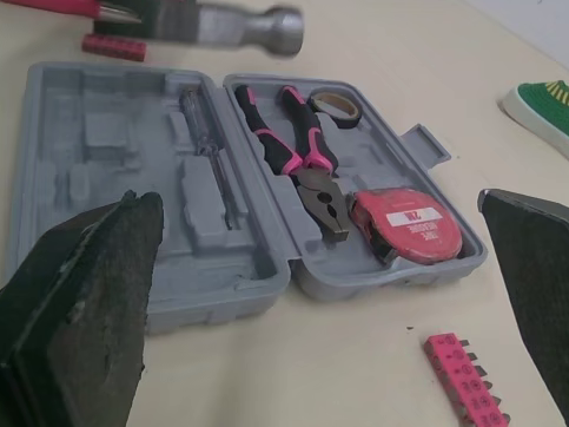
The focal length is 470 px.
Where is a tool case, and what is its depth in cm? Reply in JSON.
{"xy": [105, 132], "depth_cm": 26.4}
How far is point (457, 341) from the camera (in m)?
0.23
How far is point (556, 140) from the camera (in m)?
0.46
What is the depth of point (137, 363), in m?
0.08
